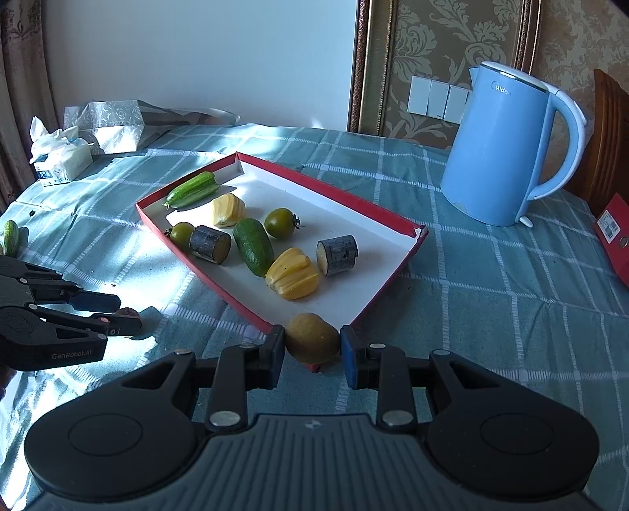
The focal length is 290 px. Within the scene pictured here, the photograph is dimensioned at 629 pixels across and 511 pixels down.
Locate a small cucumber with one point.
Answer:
[11, 236]

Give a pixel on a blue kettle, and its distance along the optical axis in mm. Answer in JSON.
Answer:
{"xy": [507, 149], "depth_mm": 317}

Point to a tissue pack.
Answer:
(59,157)

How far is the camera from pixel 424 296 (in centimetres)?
28.8

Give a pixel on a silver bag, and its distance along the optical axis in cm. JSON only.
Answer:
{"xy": [110, 122], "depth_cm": 49.5}

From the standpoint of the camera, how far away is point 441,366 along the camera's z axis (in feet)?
0.25

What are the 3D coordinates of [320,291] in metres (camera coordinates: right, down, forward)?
(0.009, 0.029, 0.285)

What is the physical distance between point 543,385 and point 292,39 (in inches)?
30.55

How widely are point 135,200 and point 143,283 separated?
190 mm

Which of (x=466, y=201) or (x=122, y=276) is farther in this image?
(x=466, y=201)

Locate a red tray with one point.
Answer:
(394, 268)

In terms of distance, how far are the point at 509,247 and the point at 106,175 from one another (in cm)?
71.7

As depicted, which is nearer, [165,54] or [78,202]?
[78,202]

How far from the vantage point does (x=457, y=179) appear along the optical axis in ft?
1.30

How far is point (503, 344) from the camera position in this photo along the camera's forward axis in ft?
0.80

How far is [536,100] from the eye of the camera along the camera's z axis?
25.2 cm

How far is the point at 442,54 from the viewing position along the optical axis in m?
0.47

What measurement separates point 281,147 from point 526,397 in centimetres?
54.5

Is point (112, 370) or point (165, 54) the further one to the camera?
point (165, 54)

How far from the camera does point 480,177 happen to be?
1.190ft

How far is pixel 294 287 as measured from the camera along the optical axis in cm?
26.8

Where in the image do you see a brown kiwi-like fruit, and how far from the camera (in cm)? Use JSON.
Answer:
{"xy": [311, 337], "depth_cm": 13.2}

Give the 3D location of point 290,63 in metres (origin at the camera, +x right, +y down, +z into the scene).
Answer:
(-0.050, -0.475, 0.590)
